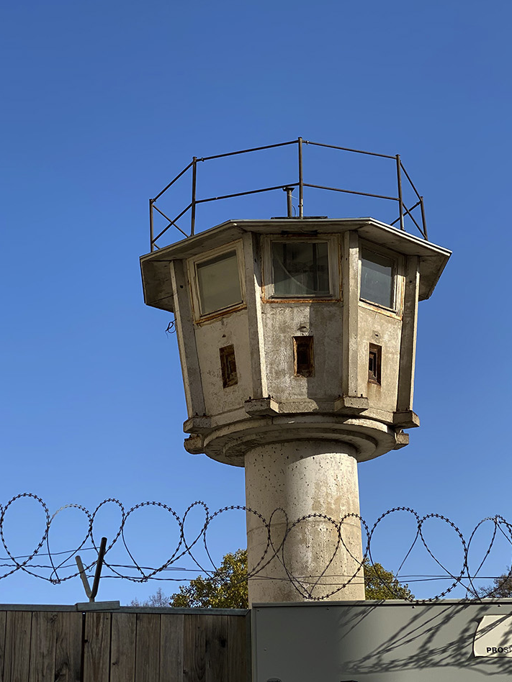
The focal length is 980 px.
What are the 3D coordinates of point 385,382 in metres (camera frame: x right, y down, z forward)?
(1.51, 0.48, 11.36)

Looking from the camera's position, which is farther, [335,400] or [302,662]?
[335,400]

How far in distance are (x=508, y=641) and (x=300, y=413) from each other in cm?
345

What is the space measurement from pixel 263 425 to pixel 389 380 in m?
1.67

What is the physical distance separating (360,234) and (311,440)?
95.9 inches

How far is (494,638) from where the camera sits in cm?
820

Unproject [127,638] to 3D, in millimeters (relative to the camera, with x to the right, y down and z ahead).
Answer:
(-1034, 2405, 8051)

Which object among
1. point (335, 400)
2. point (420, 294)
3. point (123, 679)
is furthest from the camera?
point (420, 294)

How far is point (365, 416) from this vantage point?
1097cm

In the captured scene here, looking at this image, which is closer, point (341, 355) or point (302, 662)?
point (302, 662)

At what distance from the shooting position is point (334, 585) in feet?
34.2

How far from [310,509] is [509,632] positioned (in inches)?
117

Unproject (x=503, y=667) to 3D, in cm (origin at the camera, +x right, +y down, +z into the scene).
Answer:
(206, 271, 817)

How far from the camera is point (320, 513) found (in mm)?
10726

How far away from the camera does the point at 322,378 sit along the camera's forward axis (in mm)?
10913

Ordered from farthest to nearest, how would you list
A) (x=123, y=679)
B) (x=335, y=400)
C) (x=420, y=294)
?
(x=420, y=294) > (x=335, y=400) > (x=123, y=679)

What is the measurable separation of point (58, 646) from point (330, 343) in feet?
15.0

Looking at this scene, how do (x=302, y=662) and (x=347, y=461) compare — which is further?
(x=347, y=461)

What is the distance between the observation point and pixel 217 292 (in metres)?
11.5

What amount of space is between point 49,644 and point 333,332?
4716mm

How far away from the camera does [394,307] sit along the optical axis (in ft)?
38.2

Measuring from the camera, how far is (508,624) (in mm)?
8234
